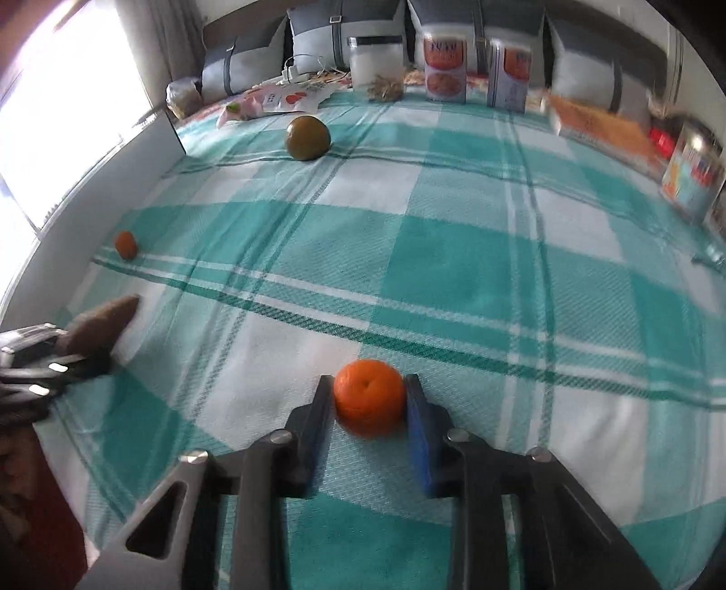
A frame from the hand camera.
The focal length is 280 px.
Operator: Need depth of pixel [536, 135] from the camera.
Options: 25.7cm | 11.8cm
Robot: 25.7cm
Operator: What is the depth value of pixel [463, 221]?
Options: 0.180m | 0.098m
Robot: 0.180m
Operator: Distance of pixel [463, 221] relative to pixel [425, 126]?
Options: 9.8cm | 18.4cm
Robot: 18.4cm
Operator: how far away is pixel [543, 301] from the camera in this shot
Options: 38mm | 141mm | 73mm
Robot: 141mm
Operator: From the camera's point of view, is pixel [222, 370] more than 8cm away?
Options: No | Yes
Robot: Yes
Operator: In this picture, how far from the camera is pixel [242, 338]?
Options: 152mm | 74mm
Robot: 152mm
